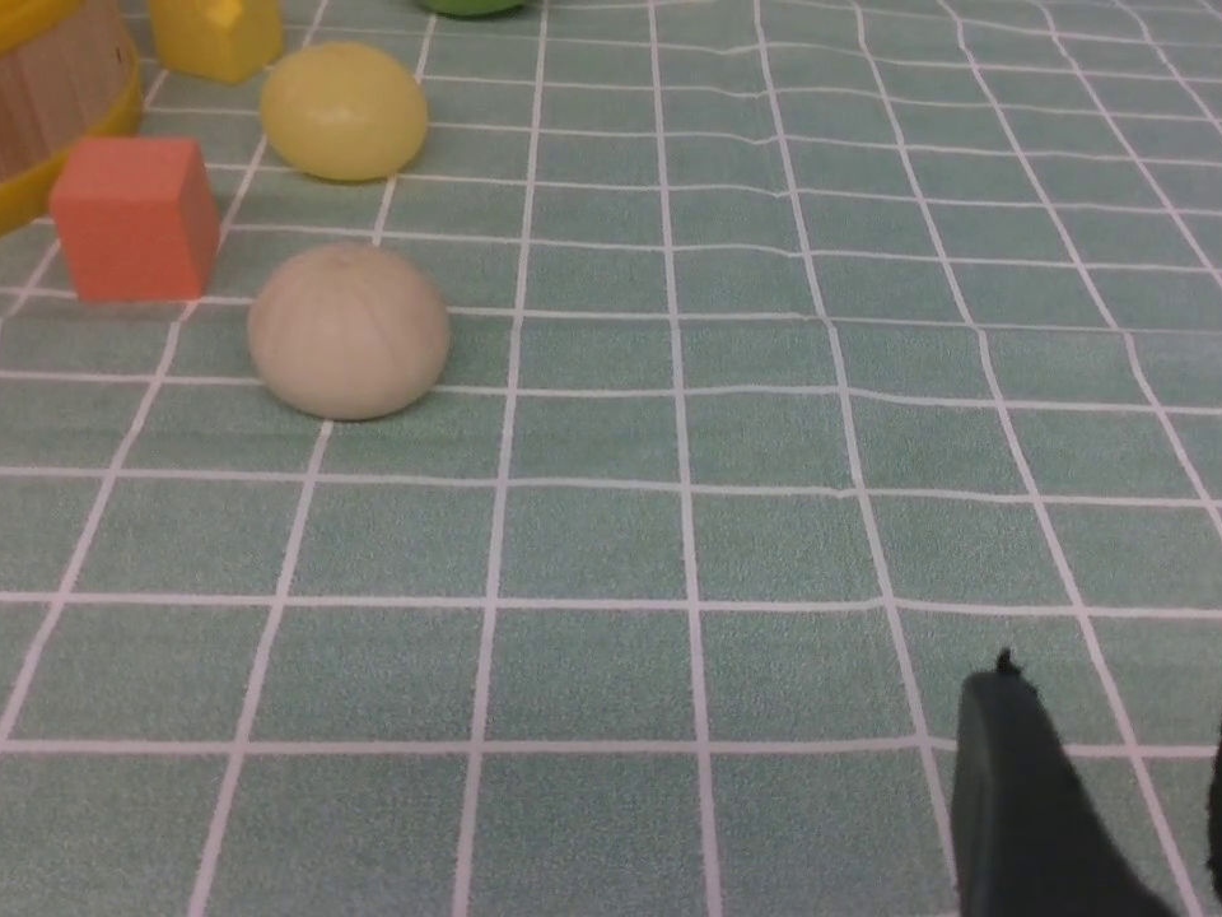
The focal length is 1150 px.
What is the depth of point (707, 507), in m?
0.300
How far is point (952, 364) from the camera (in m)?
0.352
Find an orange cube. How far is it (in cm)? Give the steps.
Position in the image: (131, 195)
Edge pixels: (54, 219), (219, 219)
Size in the image = 219 - 54 = 165 px
Physical size: about 4.8 cm
Distance from the camera = focal length * physical size / size in the image = 1150 * 4.8 / 165 = 33.5 cm
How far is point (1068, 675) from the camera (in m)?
0.265
